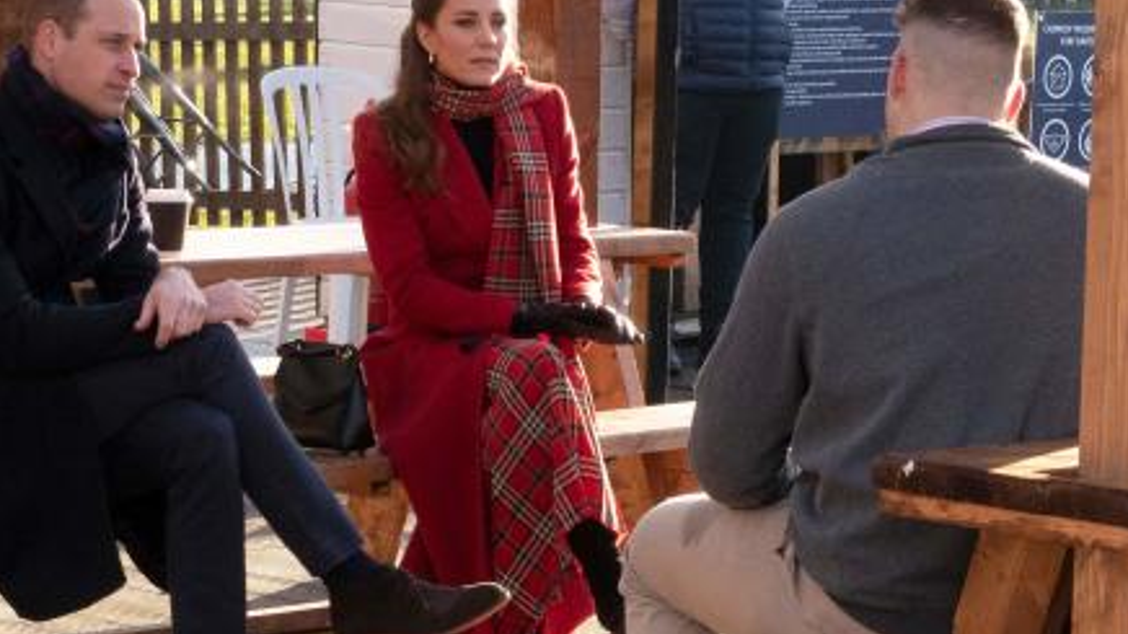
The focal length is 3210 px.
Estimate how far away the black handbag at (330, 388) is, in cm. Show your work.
Edges: (325, 338), (325, 452)
Real span ≈ 22.0 cm
Span in the image = 452 - 338 = 114 px
Distance from the camera = focal length × real span / span in the image = 3210 × 22.0 / 114 = 619.5 cm
